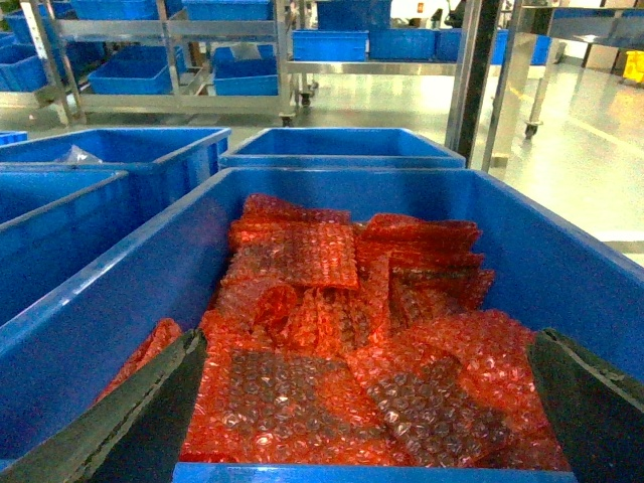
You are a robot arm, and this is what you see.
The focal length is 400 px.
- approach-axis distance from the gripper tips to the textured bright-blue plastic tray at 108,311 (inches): 4.6
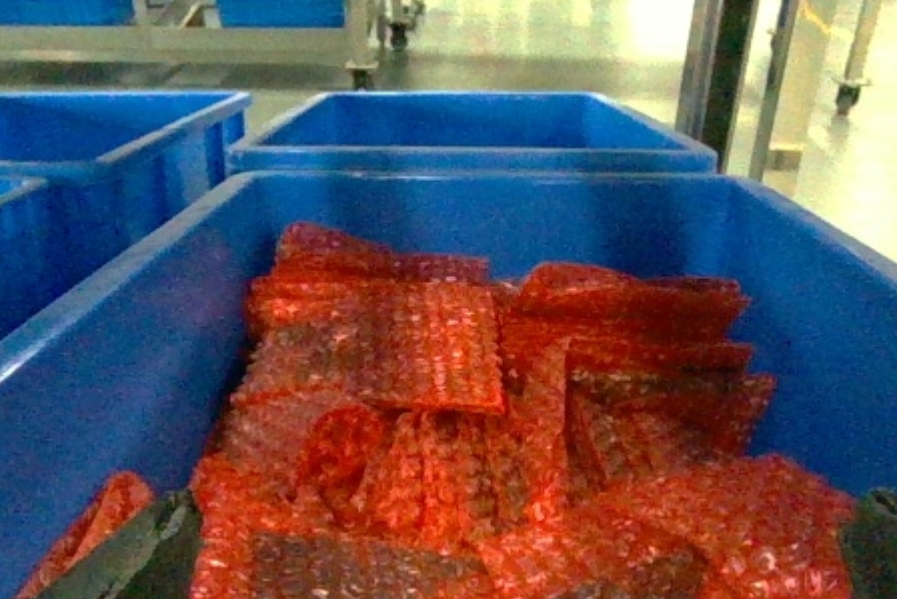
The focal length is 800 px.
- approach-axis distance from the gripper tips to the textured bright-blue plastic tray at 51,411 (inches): 5.7
